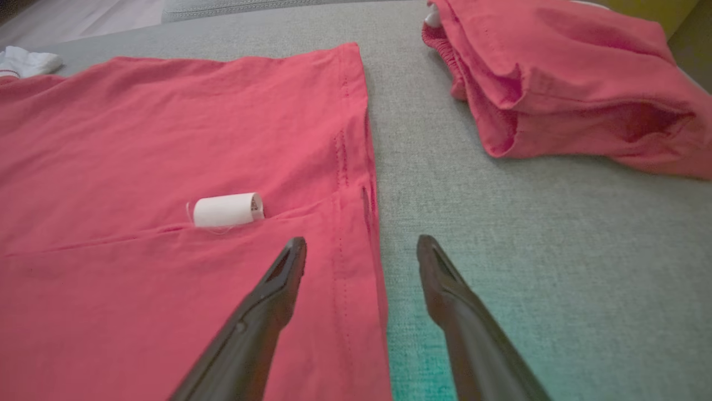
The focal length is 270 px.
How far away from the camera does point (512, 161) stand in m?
0.148

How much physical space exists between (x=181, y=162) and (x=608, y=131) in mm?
229

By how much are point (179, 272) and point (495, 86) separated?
0.177 metres

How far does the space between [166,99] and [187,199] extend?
3.70 inches

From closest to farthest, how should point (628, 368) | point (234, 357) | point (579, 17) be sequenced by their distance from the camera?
point (234, 357)
point (628, 368)
point (579, 17)

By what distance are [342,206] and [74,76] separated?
0.709ft

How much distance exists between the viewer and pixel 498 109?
13.9cm

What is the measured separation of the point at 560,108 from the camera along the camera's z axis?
12.4 centimetres

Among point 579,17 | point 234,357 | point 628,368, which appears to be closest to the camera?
point 234,357

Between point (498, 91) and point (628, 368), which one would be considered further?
point (498, 91)

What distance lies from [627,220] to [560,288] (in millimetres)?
57

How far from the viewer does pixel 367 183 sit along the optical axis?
138mm

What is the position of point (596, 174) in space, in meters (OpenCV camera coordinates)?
(0.130, -0.026, 0.144)

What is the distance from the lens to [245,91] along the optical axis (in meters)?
0.186

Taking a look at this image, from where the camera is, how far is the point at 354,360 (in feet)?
0.334

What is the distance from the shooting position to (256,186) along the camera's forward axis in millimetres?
144

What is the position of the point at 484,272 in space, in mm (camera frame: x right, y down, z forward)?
(57, 22, 121)

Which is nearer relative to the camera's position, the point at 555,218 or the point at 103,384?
the point at 103,384

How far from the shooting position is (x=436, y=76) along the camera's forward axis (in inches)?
7.45

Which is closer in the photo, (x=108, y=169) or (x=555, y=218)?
(x=555, y=218)

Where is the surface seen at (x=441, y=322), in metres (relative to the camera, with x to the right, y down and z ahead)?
(0.025, 0.029, 0.081)

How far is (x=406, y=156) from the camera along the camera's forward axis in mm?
152

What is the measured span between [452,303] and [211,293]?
0.329 feet
